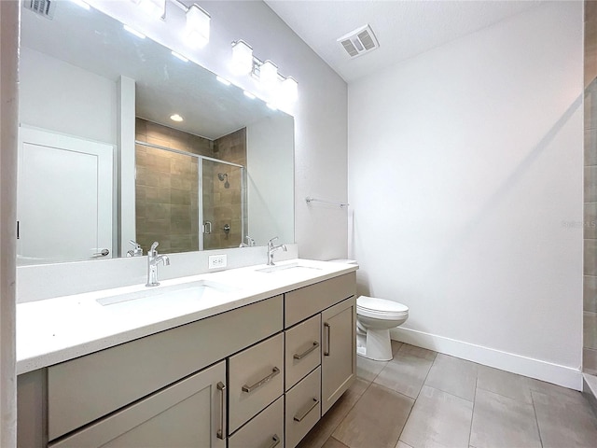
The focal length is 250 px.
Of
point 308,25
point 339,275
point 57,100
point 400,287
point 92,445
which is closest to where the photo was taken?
point 92,445

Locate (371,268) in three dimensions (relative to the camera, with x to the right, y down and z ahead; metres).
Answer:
(0.73, 0.44, 2.51)

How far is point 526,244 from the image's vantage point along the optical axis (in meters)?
1.81

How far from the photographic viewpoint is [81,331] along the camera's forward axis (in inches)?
23.8

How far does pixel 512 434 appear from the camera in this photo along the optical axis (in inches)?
50.9

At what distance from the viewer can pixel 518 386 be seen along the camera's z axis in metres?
1.68

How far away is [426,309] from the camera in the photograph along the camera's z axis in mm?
2211

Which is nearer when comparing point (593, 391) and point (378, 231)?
point (593, 391)

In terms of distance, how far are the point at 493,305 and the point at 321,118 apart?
209 cm

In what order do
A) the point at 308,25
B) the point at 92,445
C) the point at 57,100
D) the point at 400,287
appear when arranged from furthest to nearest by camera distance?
1. the point at 400,287
2. the point at 308,25
3. the point at 57,100
4. the point at 92,445

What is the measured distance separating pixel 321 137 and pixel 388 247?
4.00ft

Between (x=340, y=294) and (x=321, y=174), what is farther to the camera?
(x=321, y=174)

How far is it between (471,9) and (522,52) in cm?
49

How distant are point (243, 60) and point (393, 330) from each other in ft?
8.19

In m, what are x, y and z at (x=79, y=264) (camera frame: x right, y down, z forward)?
(-0.84, 0.16, 0.96)

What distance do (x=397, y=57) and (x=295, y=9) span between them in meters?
1.04

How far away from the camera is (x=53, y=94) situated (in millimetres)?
932

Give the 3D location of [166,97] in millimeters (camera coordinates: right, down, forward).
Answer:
(-675, -646, 1280)

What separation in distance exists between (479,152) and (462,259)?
33.9 inches

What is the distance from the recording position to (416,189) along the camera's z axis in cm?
226

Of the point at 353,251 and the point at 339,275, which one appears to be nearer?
the point at 339,275

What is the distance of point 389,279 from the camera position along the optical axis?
2.40m

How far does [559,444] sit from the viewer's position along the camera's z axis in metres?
1.24
